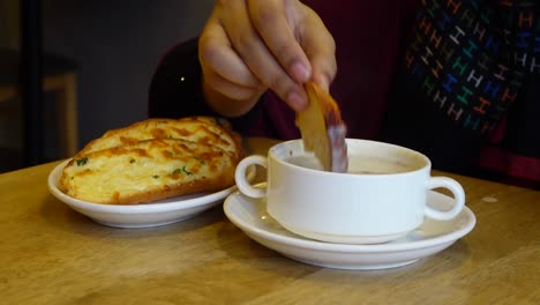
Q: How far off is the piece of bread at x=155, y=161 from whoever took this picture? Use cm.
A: 79.7 cm
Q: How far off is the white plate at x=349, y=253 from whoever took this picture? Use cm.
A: 68.3 cm
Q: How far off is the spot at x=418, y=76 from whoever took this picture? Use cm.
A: 107.1 cm
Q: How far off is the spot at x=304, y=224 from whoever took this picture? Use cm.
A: 70.5 cm
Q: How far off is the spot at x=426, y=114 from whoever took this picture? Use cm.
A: 106.5 cm
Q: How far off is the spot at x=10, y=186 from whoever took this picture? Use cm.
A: 86.2 cm
